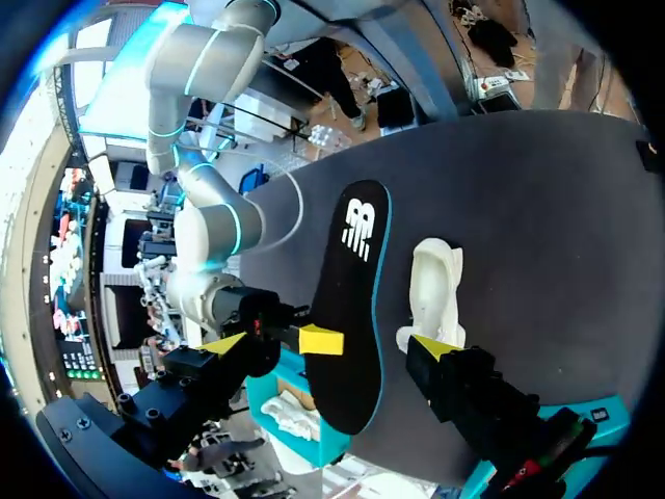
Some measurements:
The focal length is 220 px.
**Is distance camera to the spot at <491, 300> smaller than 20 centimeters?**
Nope

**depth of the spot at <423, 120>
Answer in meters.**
0.868 meters

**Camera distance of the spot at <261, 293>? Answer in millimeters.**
250 millimeters

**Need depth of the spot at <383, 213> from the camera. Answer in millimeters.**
185 millimeters

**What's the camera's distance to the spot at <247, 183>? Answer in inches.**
91.9 inches

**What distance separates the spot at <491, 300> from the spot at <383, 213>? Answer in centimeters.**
32.8 centimeters

